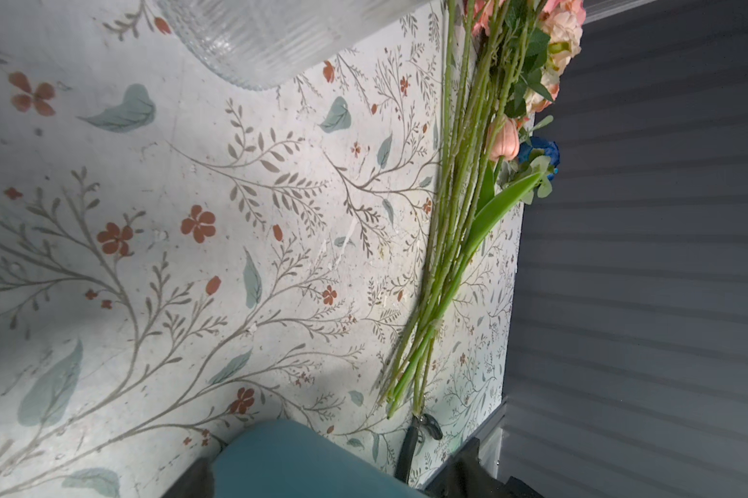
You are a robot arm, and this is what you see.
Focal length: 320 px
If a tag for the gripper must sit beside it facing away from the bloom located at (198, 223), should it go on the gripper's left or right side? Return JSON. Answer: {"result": "right"}
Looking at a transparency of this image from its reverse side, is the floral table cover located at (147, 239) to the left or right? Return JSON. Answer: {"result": "right"}
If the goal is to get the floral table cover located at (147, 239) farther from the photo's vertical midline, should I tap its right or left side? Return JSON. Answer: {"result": "right"}
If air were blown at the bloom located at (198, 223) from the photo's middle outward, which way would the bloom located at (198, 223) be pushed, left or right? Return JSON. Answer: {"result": "left"}
